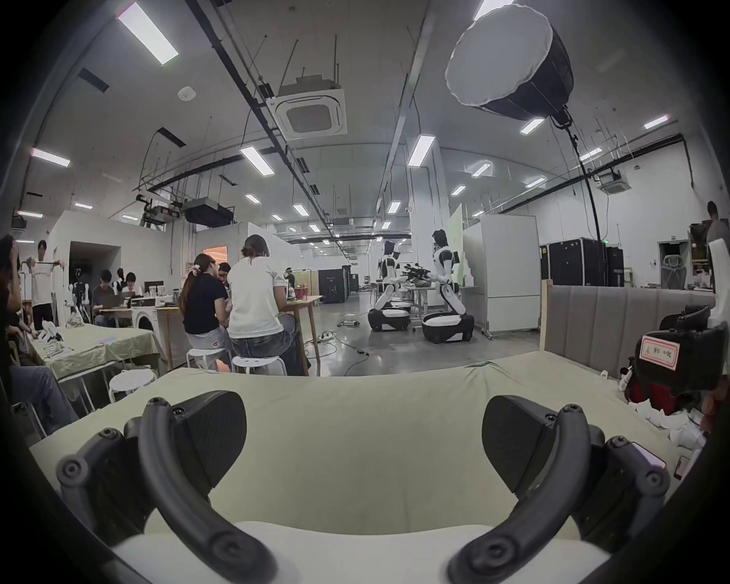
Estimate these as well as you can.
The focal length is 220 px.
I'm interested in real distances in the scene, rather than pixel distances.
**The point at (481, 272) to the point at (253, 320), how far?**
2.947 meters

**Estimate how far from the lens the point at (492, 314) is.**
2.734 meters

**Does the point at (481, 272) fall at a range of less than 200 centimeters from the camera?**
no

